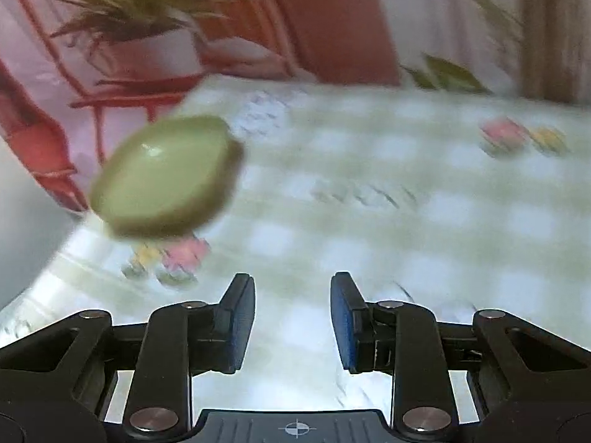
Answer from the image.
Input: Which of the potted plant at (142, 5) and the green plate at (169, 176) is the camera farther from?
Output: I'd go with the potted plant.
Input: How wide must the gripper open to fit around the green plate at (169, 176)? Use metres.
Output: Around 0.158 metres across.
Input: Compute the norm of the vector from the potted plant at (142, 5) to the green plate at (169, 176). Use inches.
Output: About 9.8 inches, straight-line.
